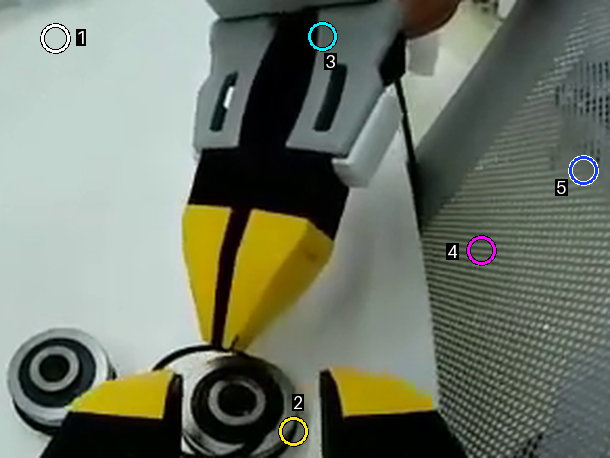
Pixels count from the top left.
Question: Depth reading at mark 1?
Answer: Somewhere near 44.9 centimeters.

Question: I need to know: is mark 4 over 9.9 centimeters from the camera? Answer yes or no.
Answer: Yes

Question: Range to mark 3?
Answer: The depth is 15.3 centimeters.

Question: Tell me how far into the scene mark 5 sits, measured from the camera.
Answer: Depth: 18.0 centimeters.

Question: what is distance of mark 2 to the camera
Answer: About 14.7 centimeters.

